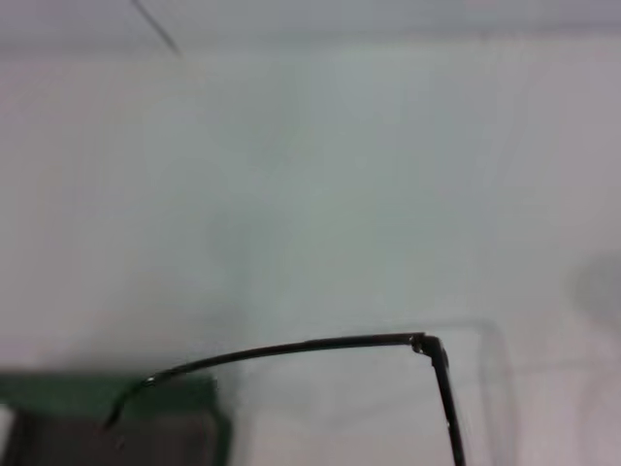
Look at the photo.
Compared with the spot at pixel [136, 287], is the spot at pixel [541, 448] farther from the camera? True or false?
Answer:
False
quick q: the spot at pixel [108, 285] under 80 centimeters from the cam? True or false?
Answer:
True
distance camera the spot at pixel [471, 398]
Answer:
~29.8 centimeters
